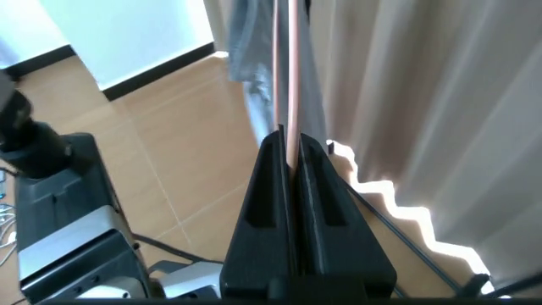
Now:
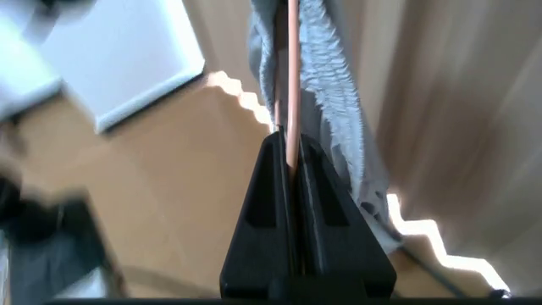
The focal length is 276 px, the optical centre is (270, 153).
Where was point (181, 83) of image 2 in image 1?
[186, 56]
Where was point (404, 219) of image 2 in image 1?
[397, 204]
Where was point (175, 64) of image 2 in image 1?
[184, 34]
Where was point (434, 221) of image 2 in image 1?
[426, 209]
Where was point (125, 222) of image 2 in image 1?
[122, 184]
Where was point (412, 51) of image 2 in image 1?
[427, 28]
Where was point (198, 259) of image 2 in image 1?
[192, 225]
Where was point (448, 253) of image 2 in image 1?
[437, 239]
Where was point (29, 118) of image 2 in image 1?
[30, 76]
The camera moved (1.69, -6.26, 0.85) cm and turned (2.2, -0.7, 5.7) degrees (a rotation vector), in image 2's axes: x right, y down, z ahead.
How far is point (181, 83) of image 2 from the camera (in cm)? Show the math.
Match in image 1: (186, 56)
Lens distortion: small
Corrected for the turn = (186, 56) rotated by (-2.2, 0.7, -5.7) degrees = (182, 77)
Disparity in y = 77 - 83 = -6 px, too small to triangulate
Depth: about 196.6 cm
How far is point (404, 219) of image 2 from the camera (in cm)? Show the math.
Match in image 1: (397, 204)
Lens distortion: small
Corrected for the turn = (397, 204) rotated by (-2.2, 0.7, -5.7) degrees = (407, 202)
Disparity in y = 202 - 219 = -17 px
Pixels from centre = 202 - 153 = 49 px
Depth = (focal length * move down - pixels from centre * move ahead) / disparity = (276 * (-6.26) - 49 * 0.85) / (-17) = (-1727.76 - 41.65) / (-17) = -1769.41 / (-17) = 104.1 cm
